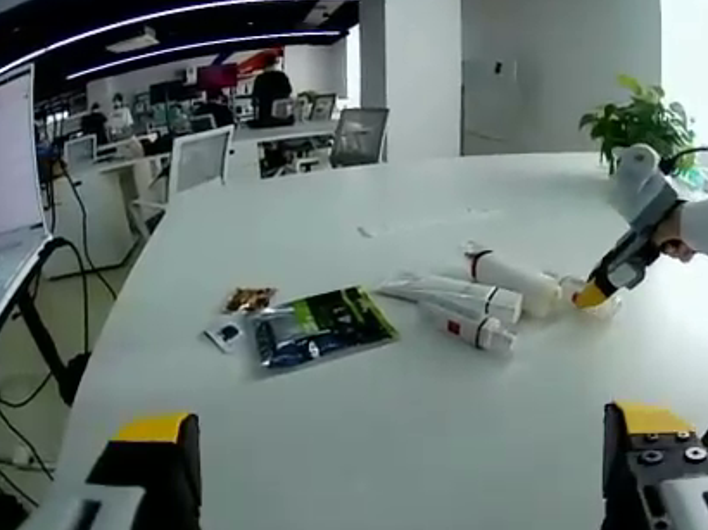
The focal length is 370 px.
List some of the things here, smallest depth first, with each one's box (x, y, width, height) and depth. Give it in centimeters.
- white tube: [420, 302, 96, 52], 36.0 cm
- small white packet: [204, 316, 41, 38], 38.7 cm
- white tube: [466, 242, 95, 76], 40.2 cm
- white tube: [376, 273, 147, 52], 41.1 cm
- green potted plant: [578, 74, 116, 100], 86.4 cm
- gray mesh chair: [130, 126, 103, 114], 163.7 cm
- gray mesh chair: [330, 109, 59, 58], 237.5 cm
- gray mesh chair: [307, 93, 30, 28], 374.1 cm

